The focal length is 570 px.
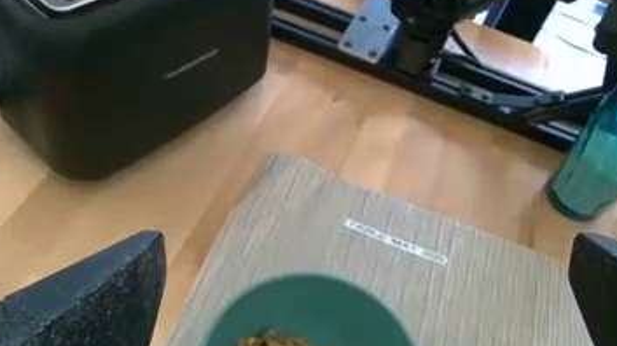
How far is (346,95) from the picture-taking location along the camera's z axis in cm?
64.1

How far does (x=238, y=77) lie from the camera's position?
56.8cm

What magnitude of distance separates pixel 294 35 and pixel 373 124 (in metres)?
0.154

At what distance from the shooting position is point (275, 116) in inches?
23.82

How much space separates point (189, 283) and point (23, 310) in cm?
41.5

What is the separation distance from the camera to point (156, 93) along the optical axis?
0.482 meters

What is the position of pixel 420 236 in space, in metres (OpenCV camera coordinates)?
(0.106, 0.060, 0.539)

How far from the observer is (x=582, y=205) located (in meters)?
0.571

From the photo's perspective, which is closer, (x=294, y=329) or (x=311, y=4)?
(x=294, y=329)

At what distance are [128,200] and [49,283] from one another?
1.481 ft

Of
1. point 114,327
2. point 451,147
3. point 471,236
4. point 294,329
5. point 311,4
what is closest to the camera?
point 114,327

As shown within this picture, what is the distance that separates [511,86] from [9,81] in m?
0.534

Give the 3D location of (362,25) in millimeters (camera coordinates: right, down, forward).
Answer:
(68, -185, 700)

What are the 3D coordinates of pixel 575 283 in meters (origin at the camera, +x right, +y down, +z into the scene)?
(0.050, 0.021, 0.105)

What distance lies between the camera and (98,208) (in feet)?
1.650

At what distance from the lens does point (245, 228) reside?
0.512 meters

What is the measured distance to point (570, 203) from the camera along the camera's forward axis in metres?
0.577

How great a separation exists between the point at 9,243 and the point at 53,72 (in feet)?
0.523

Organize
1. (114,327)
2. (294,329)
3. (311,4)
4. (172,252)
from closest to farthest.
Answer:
(114,327) < (294,329) < (172,252) < (311,4)

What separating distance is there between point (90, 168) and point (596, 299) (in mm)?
461

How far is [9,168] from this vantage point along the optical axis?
51.1cm

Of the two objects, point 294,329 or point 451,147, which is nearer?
point 294,329
